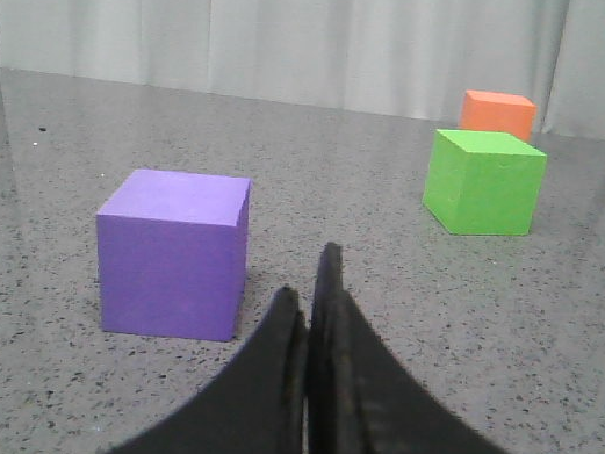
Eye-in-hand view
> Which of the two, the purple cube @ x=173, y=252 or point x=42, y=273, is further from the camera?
Point x=42, y=273.
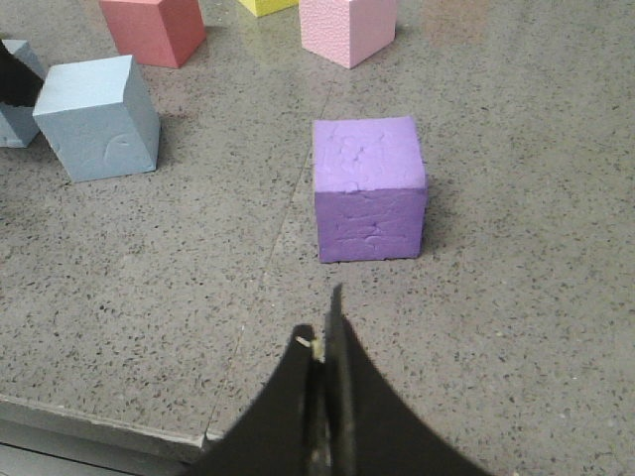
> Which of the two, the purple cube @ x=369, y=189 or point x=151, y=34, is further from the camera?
Point x=151, y=34.
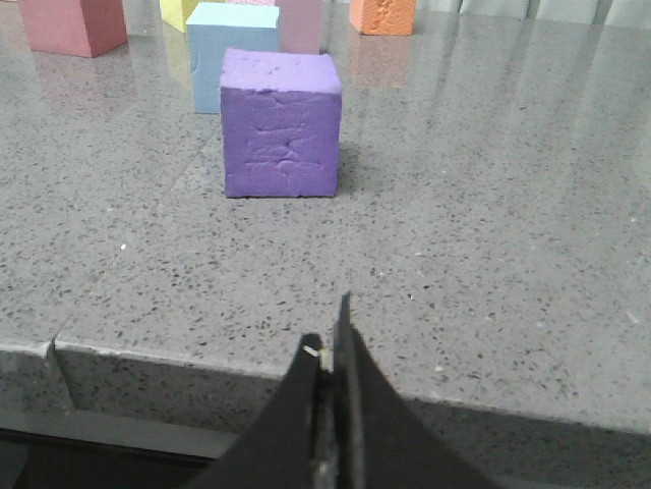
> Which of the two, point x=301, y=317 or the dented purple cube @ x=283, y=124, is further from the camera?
The dented purple cube @ x=283, y=124.
